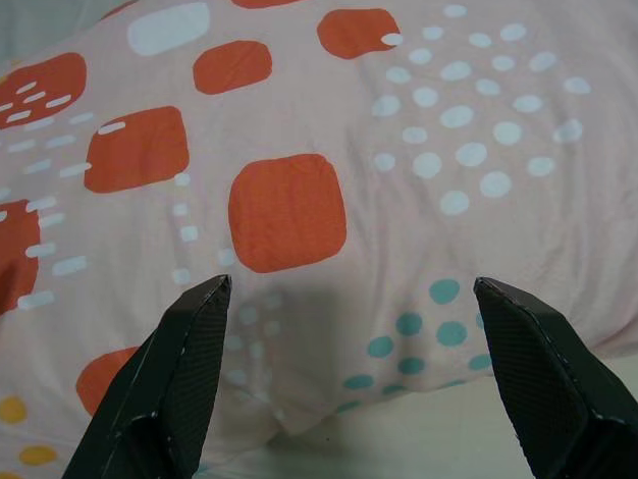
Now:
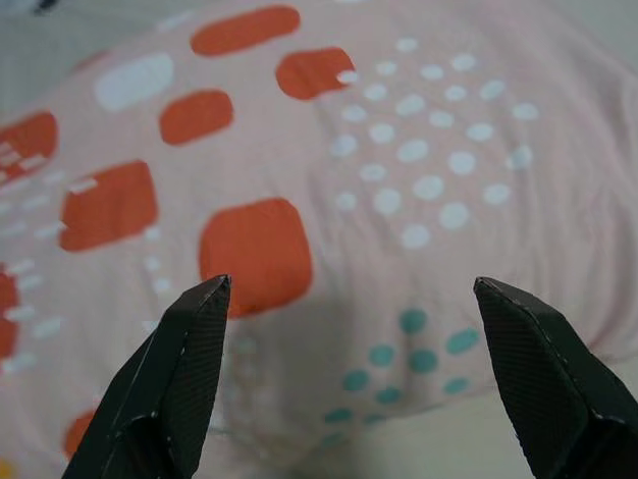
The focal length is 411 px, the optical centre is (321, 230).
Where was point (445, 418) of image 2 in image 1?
[459, 399]
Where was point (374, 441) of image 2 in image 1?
[385, 417]
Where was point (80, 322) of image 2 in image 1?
[102, 264]
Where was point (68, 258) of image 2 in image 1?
[94, 199]
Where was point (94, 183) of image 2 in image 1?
[123, 127]
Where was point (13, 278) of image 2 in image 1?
[35, 216]
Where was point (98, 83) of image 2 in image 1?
[130, 28]
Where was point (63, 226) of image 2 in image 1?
[90, 167]
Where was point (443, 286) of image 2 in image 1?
[479, 257]
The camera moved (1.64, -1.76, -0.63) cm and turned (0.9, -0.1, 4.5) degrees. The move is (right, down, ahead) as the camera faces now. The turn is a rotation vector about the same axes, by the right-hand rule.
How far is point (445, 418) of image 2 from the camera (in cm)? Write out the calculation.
In image 1: (459, 399)
Lens distortion: small
Corrected for the turn = (459, 399) rotated by (-0.9, 0.1, -4.5) degrees = (474, 395)
Parallax in x = 474 - 445 = 29 px
Pixels from centre = 474 - 321 = 153 px
Depth = (focal length * move right - pixels from centre * move ahead) / parallax = (411 * 1.64 - 153 * (-0.63)) / 29 = (674.04 - (-96.39)) / 29 = 770.43 / 29 = 26.6 cm
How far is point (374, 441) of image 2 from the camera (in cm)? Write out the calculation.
In image 1: (385, 417)
Lens distortion: small
Corrected for the turn = (385, 417) rotated by (-0.9, 0.1, -4.5) degrees = (401, 419)
Parallax in x = 401 - 374 = 27 px
Pixels from centre = 401 - 321 = 80 px
Depth = (focal length * move right - pixels from centre * move ahead) / parallax = (411 * 1.64 - 80 * (-0.63)) / 27 = (674.04 - (-50.4)) / 27 = 724.44 / 27 = 26.8 cm
